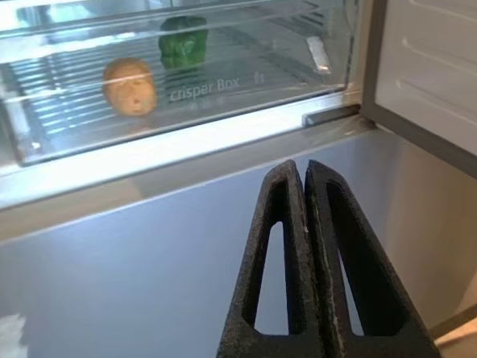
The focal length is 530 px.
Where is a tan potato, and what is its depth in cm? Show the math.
Pixel: (130, 89)
Edge pixels: (130, 57), (130, 115)
Size in pixels = 115 − 57 = 58 px
Physical size ≈ 6.8 cm
Distance from the camera = focal length × physical size / size in pixels = 530 × 6.8 / 58 = 62.1 cm
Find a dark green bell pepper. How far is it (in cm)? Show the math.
Pixel: (183, 46)
Edge pixels: (183, 16), (183, 67)
Size in pixels = 67 − 16 = 51 px
Physical size ≈ 6.0 cm
Distance from the camera = focal length × physical size / size in pixels = 530 × 6.0 / 51 = 62.4 cm
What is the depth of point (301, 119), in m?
0.76
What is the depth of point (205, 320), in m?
0.77
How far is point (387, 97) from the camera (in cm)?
70.8
